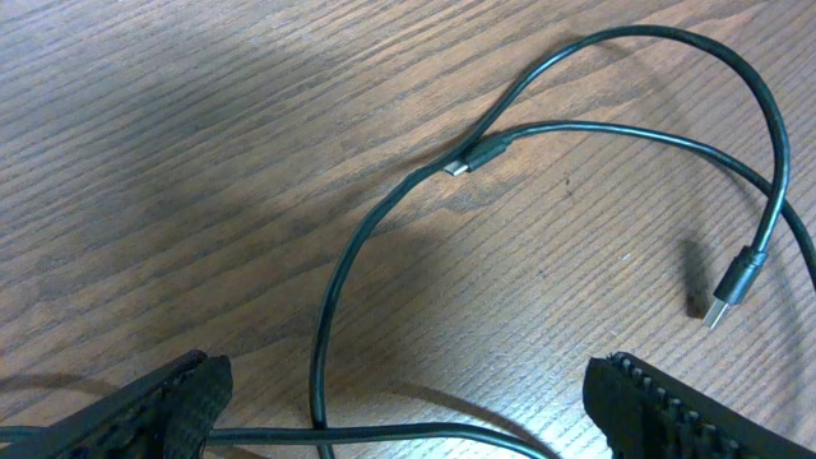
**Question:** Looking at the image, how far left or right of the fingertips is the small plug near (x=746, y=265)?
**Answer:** Laterally, the small plug near (x=746, y=265) lies away from the gripper tips by 13.1 cm right.

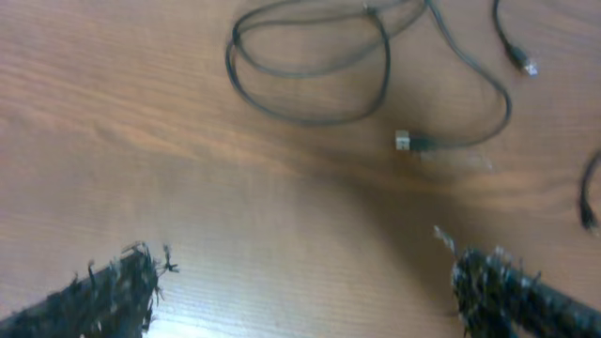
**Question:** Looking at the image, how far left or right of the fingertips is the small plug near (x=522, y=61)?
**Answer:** Laterally, the small plug near (x=522, y=61) lies away from the gripper tips by 24.8 cm right.

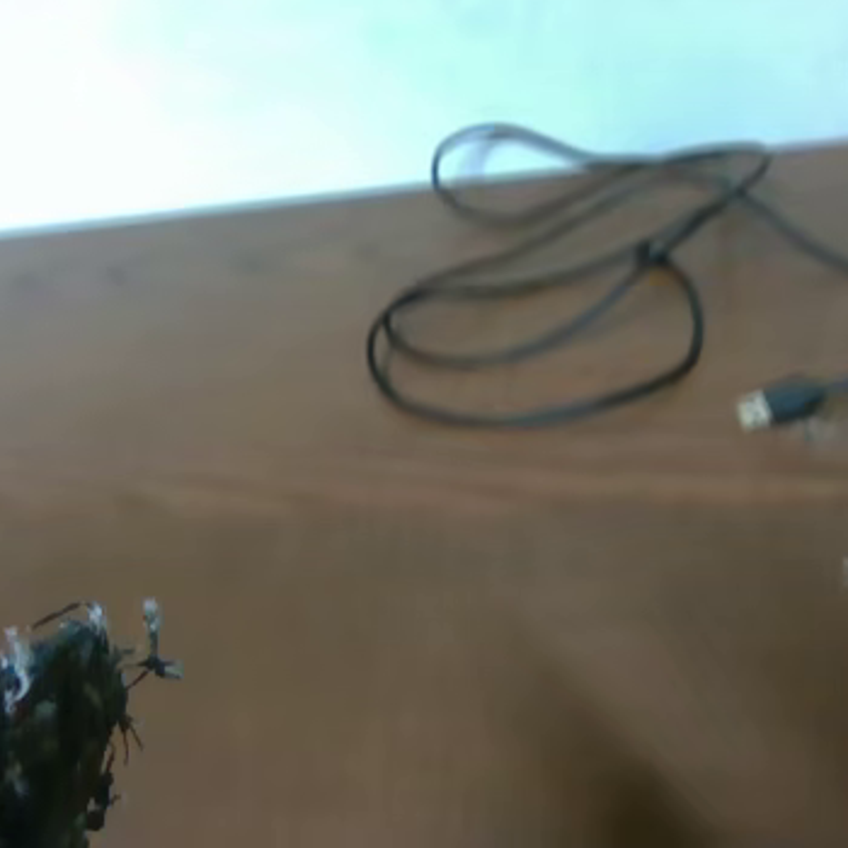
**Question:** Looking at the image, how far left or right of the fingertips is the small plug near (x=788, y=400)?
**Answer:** Laterally, the small plug near (x=788, y=400) lies away from the gripper tips by 12.3 cm right.

